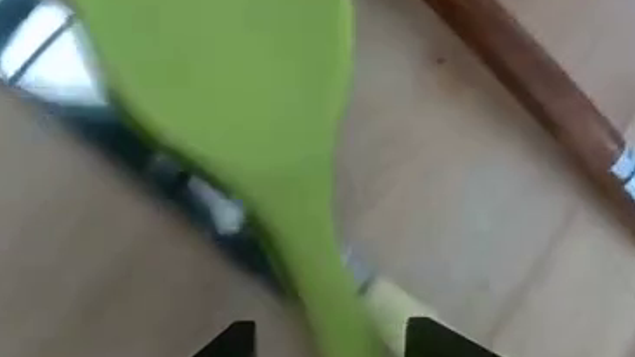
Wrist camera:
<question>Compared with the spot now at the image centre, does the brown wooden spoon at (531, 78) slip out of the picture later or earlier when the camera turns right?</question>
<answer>later</answer>
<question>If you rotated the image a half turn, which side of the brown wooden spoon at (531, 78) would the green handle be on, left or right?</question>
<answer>right</answer>
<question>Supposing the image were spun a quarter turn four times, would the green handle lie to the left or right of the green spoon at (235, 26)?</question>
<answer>right</answer>
